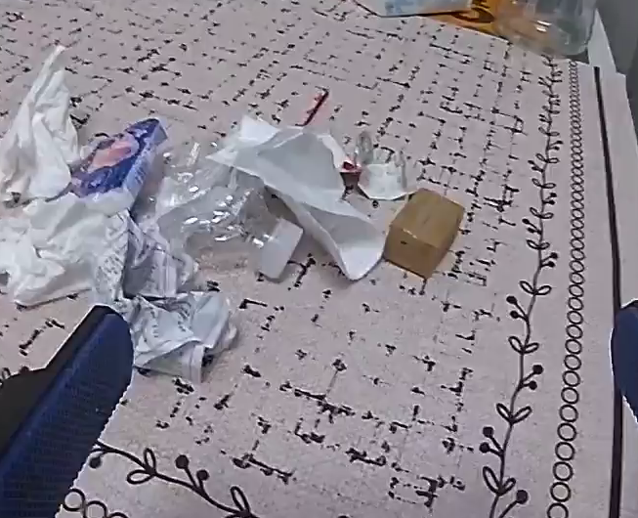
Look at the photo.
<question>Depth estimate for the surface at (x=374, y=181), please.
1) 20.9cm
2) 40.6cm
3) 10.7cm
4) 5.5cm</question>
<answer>2</answer>
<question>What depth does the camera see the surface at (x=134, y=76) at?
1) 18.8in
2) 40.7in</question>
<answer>1</answer>
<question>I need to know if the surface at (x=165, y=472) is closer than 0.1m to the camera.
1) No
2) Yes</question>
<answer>1</answer>
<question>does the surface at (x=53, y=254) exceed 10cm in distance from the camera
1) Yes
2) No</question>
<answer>1</answer>
